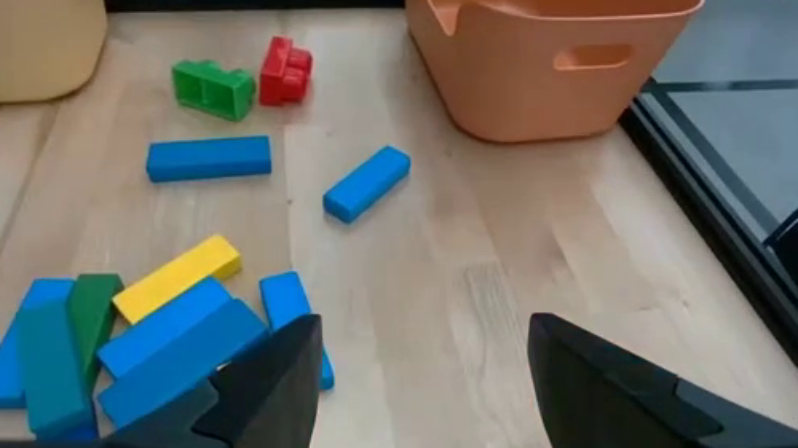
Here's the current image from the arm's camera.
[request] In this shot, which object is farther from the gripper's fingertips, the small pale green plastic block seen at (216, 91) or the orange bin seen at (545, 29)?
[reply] the small pale green plastic block
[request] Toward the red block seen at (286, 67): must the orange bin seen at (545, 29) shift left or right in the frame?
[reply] left
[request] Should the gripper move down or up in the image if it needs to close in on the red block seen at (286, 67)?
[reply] up
